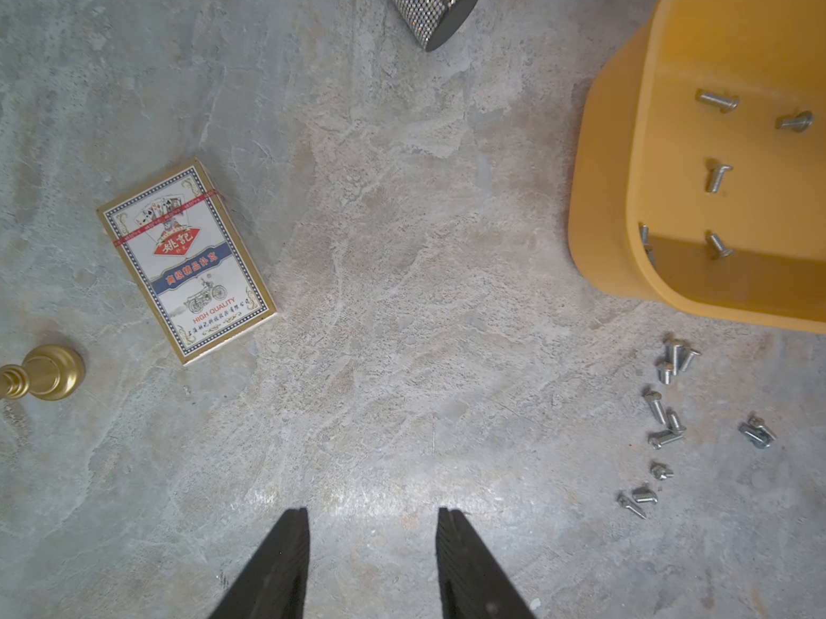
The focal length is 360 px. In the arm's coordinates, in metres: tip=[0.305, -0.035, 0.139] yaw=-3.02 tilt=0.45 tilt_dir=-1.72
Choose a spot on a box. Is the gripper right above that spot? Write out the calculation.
Box: pixel (168, 225)
Spot straight below the gripper: (353, 395)
Error right in the image ≈ -0.097 m
Error up in the image ≈ 0.091 m
Image right, in the arm's axes = (cos(yaw), sin(yaw)) = (cos(-3.02), sin(-3.02)) = (-0.993, -0.121)
Image up, in the arm's axes = (-sin(yaw), cos(yaw)) = (0.121, -0.993)
Move = error right × image right + error up × image up = -0.097 × (-0.993, -0.121) + 0.091 × (0.121, -0.993) = (0.107, -0.079) m
Target = tip + move = (0.305, -0.035) + (0.107, -0.079) = (0.412, -0.114) m
Distance to move = √(0.107² + (-0.079)²) = 0.133 m
Lined up (within 0.02 m)? 0.133 ≥ 0.02, so no
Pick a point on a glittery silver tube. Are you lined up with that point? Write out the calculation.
Glittery silver tube: pixel (433, 8)
Spot straight below the gripper: (353, 395)
Error right in the image ≈ 0.040 m
Error up in the image ≈ 0.195 m
Image right, in the arm's axes = (cos(yaw), sin(yaw)) = (cos(-3.02), sin(-3.02)) = (-0.993, -0.121)
Image up, in the arm's axes = (-sin(yaw), cos(yaw)) = (0.121, -0.993)
Move = error right × image right + error up × image up = 0.040 × (-0.993, -0.121) + 0.195 × (0.121, -0.993) = (-0.016, -0.198) m
Target = tip + move = (0.305, -0.035) + (-0.016, -0.198) = (0.289, -0.233) m
Distance to move = √((-0.016)² + (-0.198)²) = 0.199 m
Lined up (within 0.02 m)? 0.199 ≥ 0.02, so no
